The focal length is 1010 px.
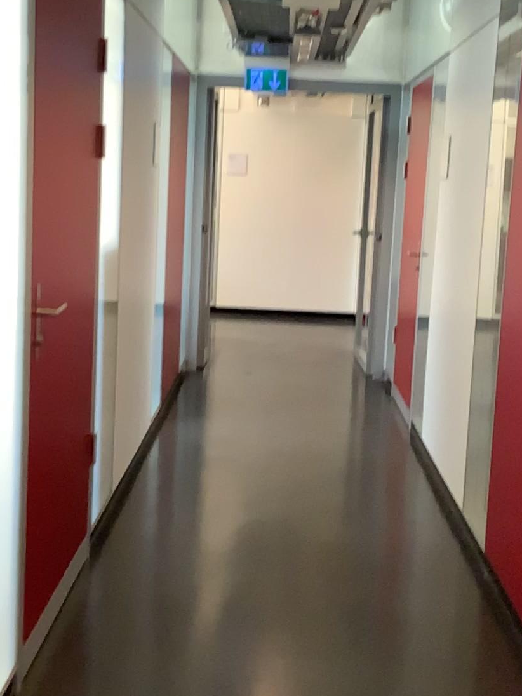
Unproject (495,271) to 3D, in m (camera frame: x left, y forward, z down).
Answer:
(-0.90, 3.87, -0.30)

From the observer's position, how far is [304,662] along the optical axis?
3.11 metres

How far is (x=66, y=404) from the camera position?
3376 millimetres

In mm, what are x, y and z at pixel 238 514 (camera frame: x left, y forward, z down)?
(99, 4422, 720)

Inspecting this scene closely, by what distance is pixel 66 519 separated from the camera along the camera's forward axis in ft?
11.4

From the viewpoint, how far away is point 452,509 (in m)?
4.59

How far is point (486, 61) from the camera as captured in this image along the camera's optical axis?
174 inches

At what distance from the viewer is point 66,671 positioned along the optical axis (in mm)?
3029

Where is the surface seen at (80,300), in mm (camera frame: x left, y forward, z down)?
(603, 3393, -162)

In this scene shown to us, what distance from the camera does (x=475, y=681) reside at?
3072 millimetres

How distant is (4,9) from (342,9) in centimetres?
264

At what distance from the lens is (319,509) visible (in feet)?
14.8

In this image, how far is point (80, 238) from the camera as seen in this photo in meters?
3.33
